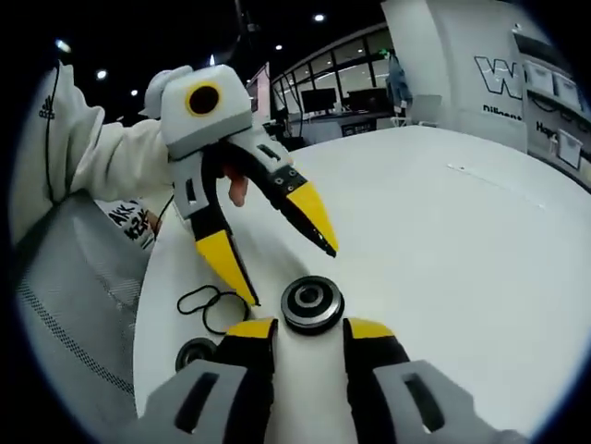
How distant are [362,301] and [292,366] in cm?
6.9

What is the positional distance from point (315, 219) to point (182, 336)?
0.503 ft

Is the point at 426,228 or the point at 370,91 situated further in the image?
the point at 370,91

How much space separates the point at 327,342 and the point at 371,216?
15.5 centimetres

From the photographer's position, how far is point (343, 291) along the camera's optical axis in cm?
14.6

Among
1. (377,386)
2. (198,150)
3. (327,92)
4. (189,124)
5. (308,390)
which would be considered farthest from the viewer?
(327,92)

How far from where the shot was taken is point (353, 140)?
24.59 inches

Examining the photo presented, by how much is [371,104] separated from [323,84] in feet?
7.86

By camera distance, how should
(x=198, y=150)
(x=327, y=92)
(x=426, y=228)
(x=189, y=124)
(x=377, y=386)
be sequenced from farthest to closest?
(x=327, y=92), (x=426, y=228), (x=198, y=150), (x=189, y=124), (x=377, y=386)

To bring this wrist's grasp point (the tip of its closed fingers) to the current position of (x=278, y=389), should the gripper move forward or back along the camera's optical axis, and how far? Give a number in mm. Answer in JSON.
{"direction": "back", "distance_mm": 37}

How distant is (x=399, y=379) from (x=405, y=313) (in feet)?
0.28

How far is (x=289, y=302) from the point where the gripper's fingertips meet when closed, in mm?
17

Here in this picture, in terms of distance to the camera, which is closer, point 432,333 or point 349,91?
point 432,333

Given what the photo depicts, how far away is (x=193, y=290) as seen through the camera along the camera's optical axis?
6.85 inches

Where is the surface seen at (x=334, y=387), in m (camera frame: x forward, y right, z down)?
(0.085, 0.018, 0.094)

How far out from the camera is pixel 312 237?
0.13 metres

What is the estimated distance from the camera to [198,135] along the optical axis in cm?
12.1

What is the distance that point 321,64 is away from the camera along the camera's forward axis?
3.34 m

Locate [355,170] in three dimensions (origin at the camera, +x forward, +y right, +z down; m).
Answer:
(0.359, 0.098, -0.110)

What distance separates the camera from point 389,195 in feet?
0.84

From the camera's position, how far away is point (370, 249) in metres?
0.18

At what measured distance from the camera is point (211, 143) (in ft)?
0.45

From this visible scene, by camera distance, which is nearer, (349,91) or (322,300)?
(322,300)

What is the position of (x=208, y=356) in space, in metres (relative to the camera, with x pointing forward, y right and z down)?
(0.096, -0.063, 0.084)

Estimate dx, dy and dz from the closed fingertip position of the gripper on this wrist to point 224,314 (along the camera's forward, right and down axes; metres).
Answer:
(0.020, -0.072, 0.013)

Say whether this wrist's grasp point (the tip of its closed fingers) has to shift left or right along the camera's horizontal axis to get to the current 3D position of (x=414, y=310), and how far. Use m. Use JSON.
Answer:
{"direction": "right", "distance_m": 0.075}
